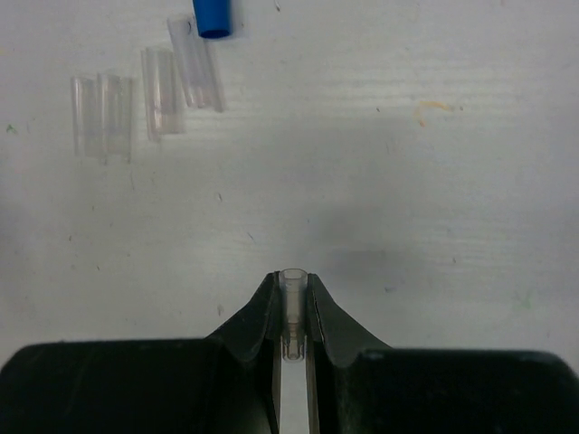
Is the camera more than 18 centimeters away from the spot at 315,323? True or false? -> False
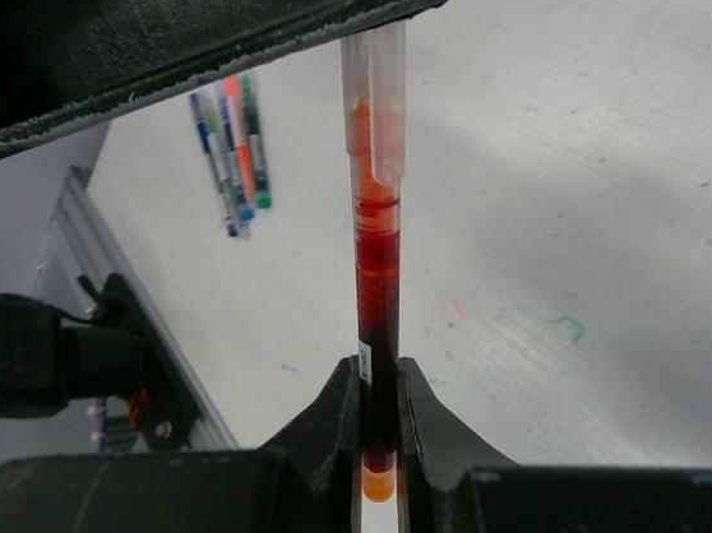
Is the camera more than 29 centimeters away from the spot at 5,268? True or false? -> True
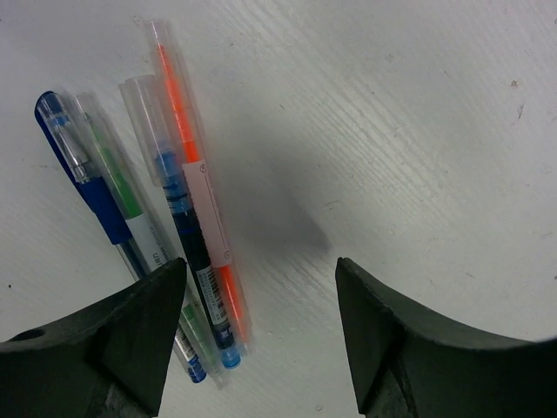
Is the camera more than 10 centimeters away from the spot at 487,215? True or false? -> True
